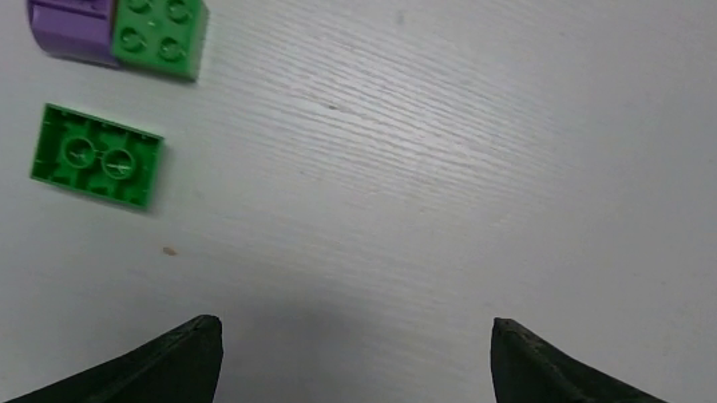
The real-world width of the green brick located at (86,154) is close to 3.2 centimetres.
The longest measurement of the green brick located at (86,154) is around 4.8 centimetres.
